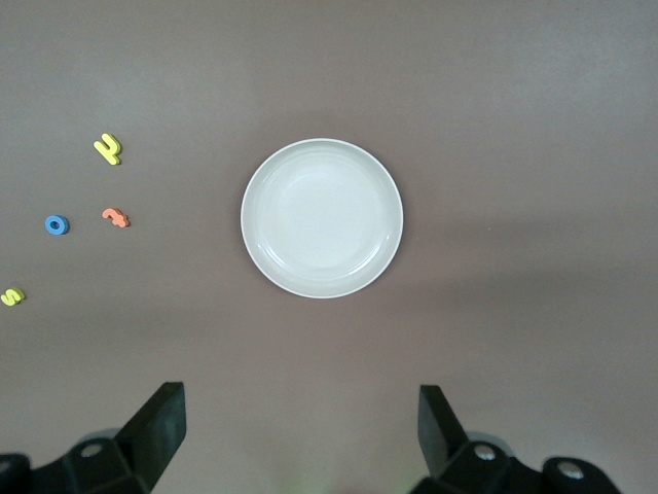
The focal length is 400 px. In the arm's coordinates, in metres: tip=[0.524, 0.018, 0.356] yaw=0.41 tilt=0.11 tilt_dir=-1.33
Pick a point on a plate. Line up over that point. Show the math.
Plate: pixel (321, 218)
Going straight down, the gripper lands at: (325, 233)
Gap right in the picture ≈ -0.005 m
Gap up in the picture ≈ 0.019 m
Picture right, in the arm's axes = (cos(yaw), sin(yaw)) = (cos(0.41), sin(0.41)) = (0.917, 0.399)
Picture up, in the arm's axes = (-sin(yaw), cos(yaw)) = (-0.399, 0.917)
Move = gap right · picture right + gap up · picture up = -0.005 · (0.917, 0.399) + 0.019 · (-0.399, 0.917) = (-0.012, 0.015) m
Target = tip + move = (0.524, 0.018) + (-0.012, 0.015) = (0.512, 0.033) m
Distance to move = √((-0.012)² + 0.015²) = 0.019 m
Already lined up (within 0.02 m)? 0.019 < 0.02, so yes
